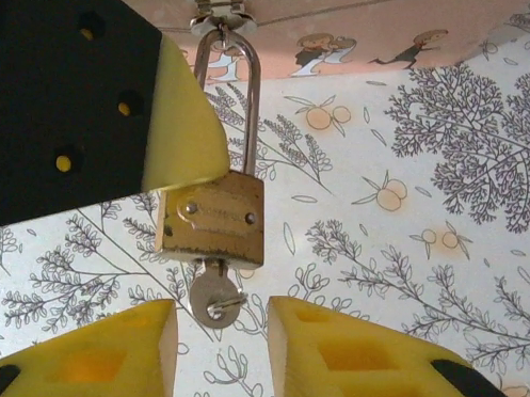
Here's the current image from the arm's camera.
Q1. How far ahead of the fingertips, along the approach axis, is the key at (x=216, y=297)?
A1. approximately 13 mm

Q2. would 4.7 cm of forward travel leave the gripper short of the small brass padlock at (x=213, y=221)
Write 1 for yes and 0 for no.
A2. 0

